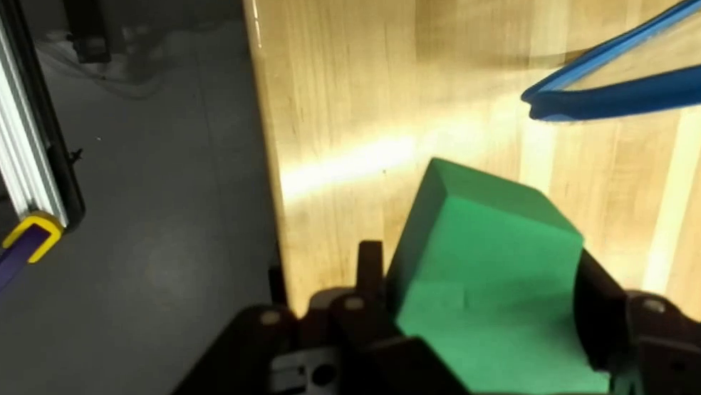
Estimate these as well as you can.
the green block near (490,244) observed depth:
13 cm.
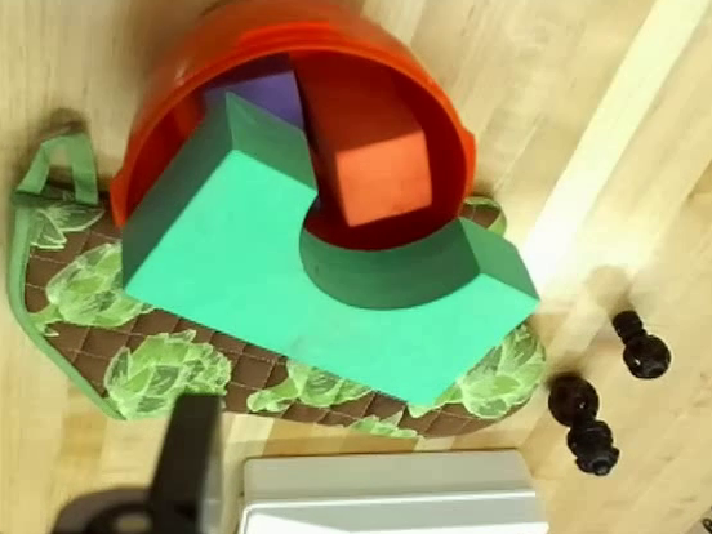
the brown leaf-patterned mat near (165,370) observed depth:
51 cm.
